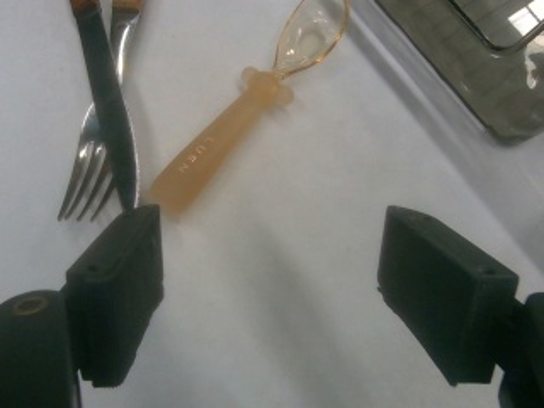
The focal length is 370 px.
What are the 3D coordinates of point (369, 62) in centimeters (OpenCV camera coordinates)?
(4.8, -7.0, 18.6)

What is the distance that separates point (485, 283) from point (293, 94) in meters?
0.12

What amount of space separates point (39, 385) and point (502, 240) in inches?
7.19

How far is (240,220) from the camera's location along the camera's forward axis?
162mm

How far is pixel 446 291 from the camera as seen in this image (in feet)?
0.25

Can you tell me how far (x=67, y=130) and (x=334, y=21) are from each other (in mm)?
141

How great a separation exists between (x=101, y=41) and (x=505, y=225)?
0.662 feet

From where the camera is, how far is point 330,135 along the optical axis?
0.576 feet

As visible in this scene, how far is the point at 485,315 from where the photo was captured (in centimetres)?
7.1

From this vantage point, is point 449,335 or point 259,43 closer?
point 449,335

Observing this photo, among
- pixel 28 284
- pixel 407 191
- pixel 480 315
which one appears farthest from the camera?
pixel 407 191

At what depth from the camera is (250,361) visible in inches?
5.87

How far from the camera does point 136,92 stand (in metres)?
0.17

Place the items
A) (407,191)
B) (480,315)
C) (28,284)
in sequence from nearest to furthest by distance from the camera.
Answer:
(480,315)
(28,284)
(407,191)

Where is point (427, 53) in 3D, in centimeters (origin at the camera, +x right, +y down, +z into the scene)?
(7.4, -7.2, 18.4)

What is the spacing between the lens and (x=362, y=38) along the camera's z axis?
189 mm

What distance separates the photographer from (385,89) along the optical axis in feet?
0.60

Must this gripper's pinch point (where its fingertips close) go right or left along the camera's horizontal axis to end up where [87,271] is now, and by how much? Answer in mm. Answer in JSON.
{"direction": "left", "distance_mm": 33}

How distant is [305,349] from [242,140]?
0.09 m

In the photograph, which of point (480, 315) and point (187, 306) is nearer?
point (480, 315)

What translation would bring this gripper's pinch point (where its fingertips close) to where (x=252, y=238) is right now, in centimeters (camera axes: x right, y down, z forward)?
(-0.7, 0.9, 4.8)

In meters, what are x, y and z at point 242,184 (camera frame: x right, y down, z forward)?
(-0.014, -0.009, 0.165)

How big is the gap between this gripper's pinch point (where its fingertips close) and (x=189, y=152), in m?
0.06

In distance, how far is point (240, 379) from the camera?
0.482 ft

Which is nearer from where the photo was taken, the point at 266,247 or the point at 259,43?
the point at 266,247

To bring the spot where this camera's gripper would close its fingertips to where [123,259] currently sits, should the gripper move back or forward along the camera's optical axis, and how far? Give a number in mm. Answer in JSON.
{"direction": "back", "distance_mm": 41}

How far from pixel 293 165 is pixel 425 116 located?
0.07 m
